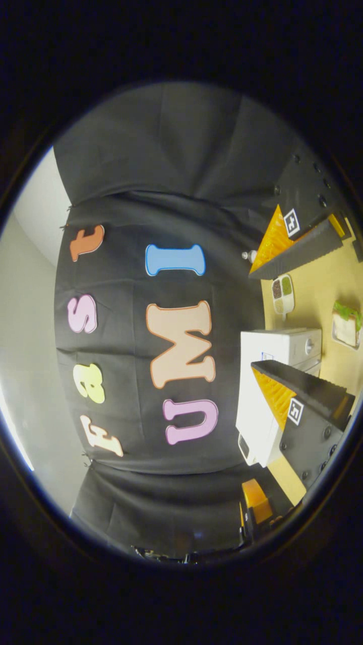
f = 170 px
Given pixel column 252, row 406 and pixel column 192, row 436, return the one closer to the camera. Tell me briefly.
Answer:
That's pixel column 252, row 406.
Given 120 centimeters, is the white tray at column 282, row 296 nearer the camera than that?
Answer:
Yes
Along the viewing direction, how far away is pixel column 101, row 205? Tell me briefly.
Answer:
The camera is 63.1 centimeters from pixel column 101, row 205.
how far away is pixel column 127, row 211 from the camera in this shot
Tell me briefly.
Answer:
The depth is 66.3 centimeters.
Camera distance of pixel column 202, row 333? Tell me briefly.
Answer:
Close to 71.3 centimeters.
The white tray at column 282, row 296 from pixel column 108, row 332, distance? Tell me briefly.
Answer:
I'd say 89.7 centimeters.
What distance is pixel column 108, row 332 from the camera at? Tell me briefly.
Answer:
About 67.3 centimeters.
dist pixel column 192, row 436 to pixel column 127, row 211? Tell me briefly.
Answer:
That's roughly 125.3 centimeters.
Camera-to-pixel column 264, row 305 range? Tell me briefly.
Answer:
Pixel column 264, row 305 sits about 74.7 centimeters away.
